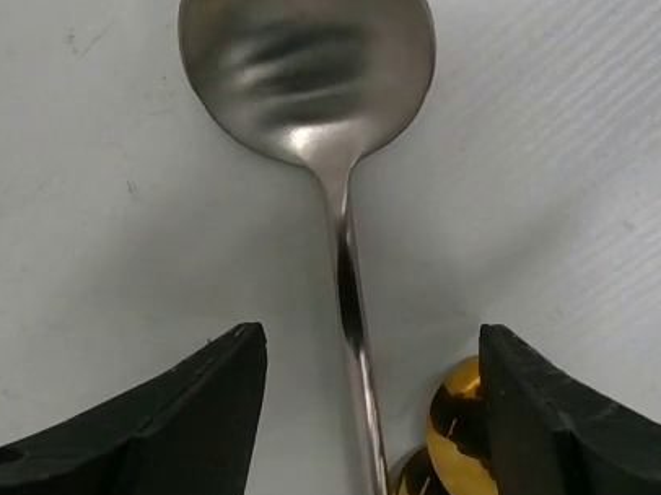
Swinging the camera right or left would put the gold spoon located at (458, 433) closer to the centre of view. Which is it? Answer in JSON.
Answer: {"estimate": "right"}
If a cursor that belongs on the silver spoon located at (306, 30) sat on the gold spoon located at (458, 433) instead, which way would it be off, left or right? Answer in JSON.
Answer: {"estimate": "right"}
